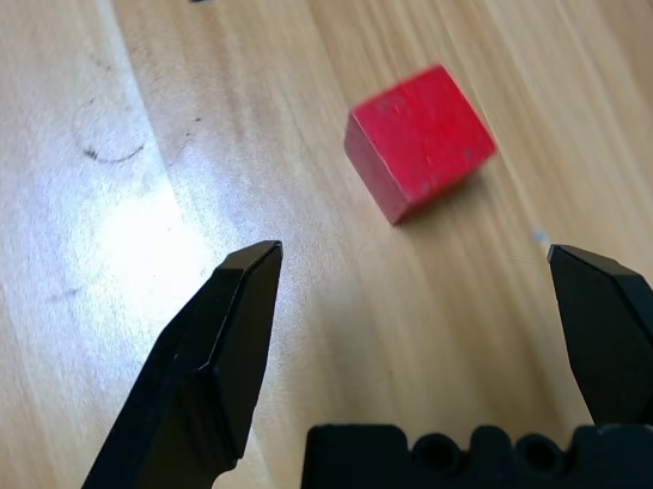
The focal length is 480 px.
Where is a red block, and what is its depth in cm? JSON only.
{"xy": [419, 140], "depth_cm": 16.5}
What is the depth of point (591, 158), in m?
0.213
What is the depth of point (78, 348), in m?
0.174
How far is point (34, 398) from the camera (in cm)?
16.9
